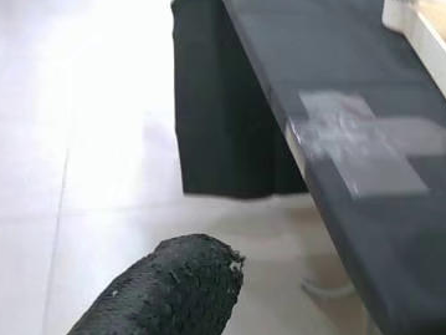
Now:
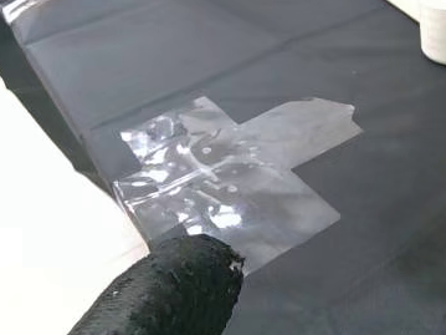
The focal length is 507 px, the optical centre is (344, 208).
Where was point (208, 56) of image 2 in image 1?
[365, 69]
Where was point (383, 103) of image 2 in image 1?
out of view
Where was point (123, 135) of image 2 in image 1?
[300, 95]
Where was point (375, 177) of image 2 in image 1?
out of view
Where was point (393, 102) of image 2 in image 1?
out of view
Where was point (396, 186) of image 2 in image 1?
out of view
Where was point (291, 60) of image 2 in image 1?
[423, 93]
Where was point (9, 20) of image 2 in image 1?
out of view
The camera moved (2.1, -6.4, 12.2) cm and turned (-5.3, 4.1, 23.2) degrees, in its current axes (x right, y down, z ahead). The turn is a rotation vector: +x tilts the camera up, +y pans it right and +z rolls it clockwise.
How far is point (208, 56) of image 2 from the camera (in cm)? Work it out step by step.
Same point in image 1: (365, 69)
Lens distortion: small
Corrected for the turn = (365, 69) rotated by (5.3, -4.1, -23.2) degrees = (262, 28)
Shift in x = 262 - 208 = 54 px
Pixels from centre = 262 - 344 = -82 px
Depth = (focal length * move right - pixels from centre * move ahead) / shift = (507 * 2.1 - (-82) * 12.2) / 54 = (1064.7 - (-1000.4)) / 54 = 2065.1 / 54 = 38.2 cm
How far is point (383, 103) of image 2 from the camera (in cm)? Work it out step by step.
Same point in image 1: out of view, so can't triangulate
Estimated depth ~ 29.4 cm
